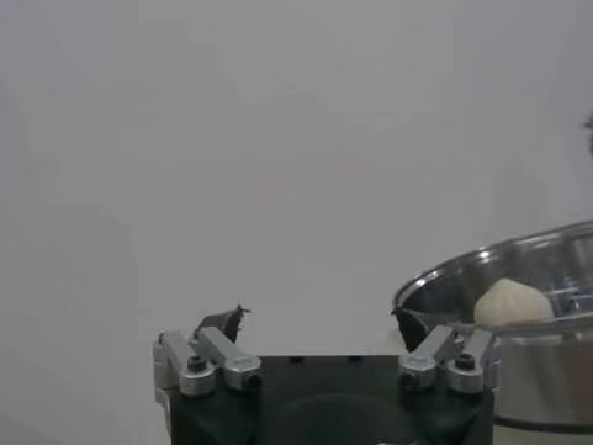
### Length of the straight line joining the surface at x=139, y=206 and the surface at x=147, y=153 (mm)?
86 mm.

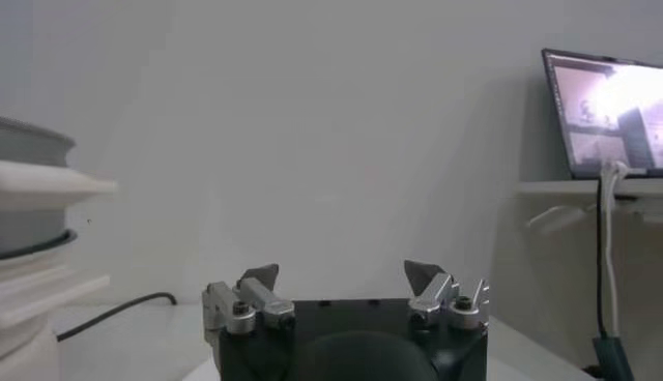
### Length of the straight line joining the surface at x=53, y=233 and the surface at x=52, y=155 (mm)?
53 mm.

